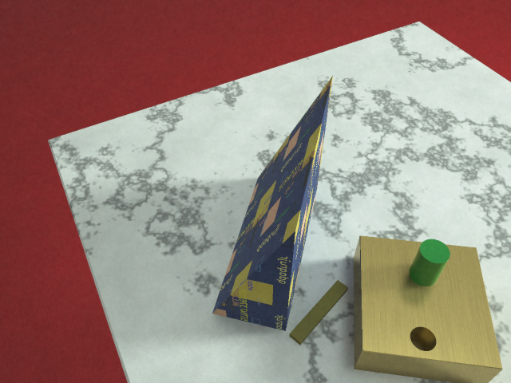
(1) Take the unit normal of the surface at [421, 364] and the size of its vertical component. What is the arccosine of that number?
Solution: 90°
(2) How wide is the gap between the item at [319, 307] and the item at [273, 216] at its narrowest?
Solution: 0.2 inches
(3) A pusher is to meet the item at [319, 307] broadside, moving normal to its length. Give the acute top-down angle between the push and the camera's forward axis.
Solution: 48°
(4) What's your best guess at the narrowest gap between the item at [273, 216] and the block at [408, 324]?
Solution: 1.8 inches
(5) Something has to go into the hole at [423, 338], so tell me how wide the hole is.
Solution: 0.7 inches
